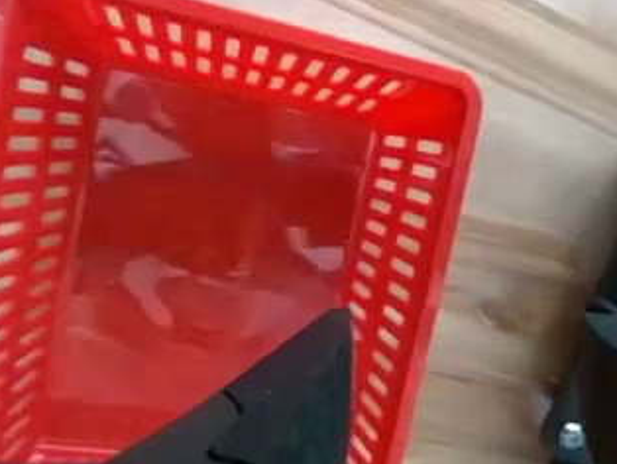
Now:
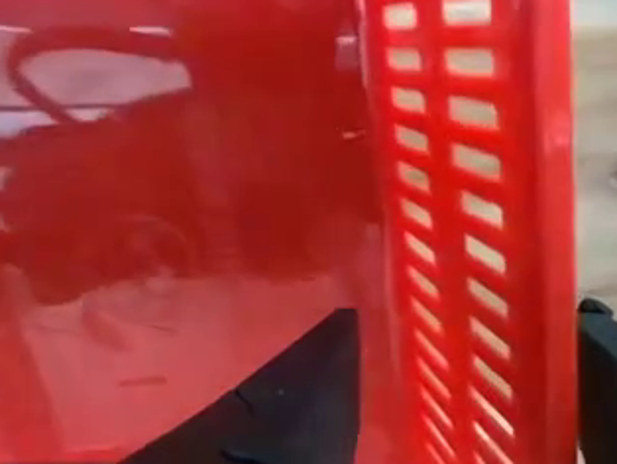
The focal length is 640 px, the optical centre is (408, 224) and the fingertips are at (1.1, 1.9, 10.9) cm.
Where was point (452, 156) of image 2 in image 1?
[392, 263]
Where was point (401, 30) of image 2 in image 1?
[384, 191]
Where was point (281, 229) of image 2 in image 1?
[281, 278]
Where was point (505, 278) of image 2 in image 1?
[396, 345]
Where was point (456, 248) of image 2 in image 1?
[377, 314]
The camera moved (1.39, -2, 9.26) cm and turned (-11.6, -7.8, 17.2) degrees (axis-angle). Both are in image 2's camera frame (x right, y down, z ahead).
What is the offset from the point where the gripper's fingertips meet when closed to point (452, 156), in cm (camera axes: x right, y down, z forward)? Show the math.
Match in image 1: (392, 263)
Lens distortion: small
With the camera's turn undone = (392, 263) rotated by (11.6, 7.8, -17.2) degrees = (471, 124)
Shift in y = 124 - 156 = -32 px
Pixels from centre = 124 - 224 = -100 px
Depth = (focal length × move down - pixels from centre × move ahead) / shift = (640 × (-2) - (-100) × 9.26) / (-32) = (-1280 - (-926)) / (-32) = -354 / (-32) = 11.1 cm
Right of the camera = (x - centre x) × depth / focal length = (452 - 408) × 11.1 / 640 = 0.8 cm
Down from the camera = (y - centre y) × depth / focal length = (156 - 224) × 11.1 / 640 = -1.2 cm
From the fingertips = (right, down, depth) - fingertips = (0.8, -1.2, 11.1) - (1.1, 1.9, 10.9) = (-0.3, -3.1, 0.2) cm
Between the fingers? no
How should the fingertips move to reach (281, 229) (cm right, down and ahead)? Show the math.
Match in image 1: (281, 278)
Lens distortion: small
With the camera's turn undone = (281, 278) rotated by (11.6, 7.8, -17.2) degrees = (371, 172)
Shift in x = 371 - 281 = 90 px
Pixels from centre = 371 - 408 = -37 px
Depth = (focal length × move right - pixels from centre × move ahead) / shift = (640 × 1.39 - (-37) × 9.26) / 90 = (889.6 - (-342.62)) / 90 = 1232.22 / 90 = 13.7 cm
Right of the camera = (x - centre x) × depth / focal length = (281 - 408) × 13.7 / 640 = -2.7 cm
Down from the camera = (y - centre y) × depth / focal length = (229 - 224) × 13.7 / 640 = 0.1 cm
From the fingertips = (right, down, depth) - fingertips = (-2.7, 0.1, 13.7) - (1.1, 1.9, 10.9) = (-3.8, -1.8, 2.8) cm
Between the fingers? no
